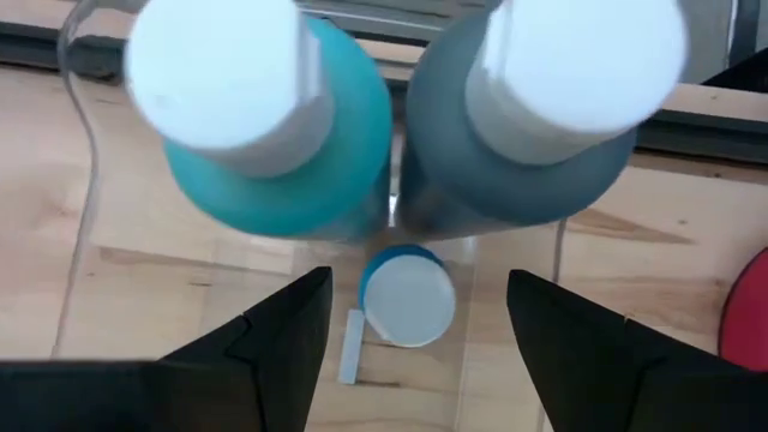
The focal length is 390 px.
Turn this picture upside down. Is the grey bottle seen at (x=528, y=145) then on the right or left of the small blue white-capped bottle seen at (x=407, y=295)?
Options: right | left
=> left
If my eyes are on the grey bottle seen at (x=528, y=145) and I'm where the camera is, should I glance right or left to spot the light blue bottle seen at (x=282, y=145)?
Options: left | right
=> left
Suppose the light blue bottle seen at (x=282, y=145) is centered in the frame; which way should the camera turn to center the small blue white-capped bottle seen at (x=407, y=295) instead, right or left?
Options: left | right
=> right
